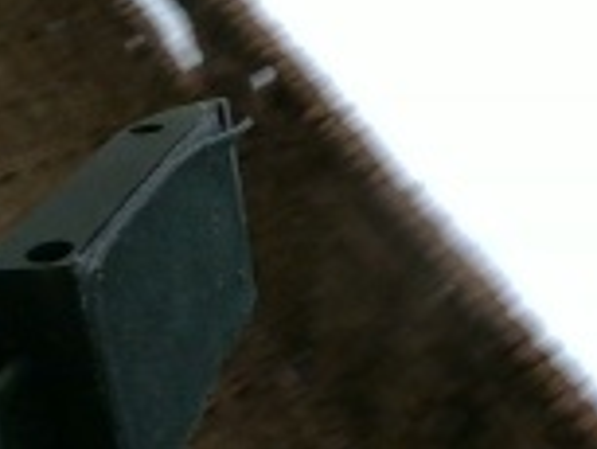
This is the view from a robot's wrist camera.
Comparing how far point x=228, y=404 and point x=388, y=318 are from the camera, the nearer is point x=388, y=318.
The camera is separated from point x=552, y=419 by thirteen centimetres.
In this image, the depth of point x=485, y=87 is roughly thirty-two centimetres.
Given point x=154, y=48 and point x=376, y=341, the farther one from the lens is point x=154, y=48.
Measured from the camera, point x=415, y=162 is thirty centimetres away.
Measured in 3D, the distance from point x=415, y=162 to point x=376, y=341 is twelve centimetres.
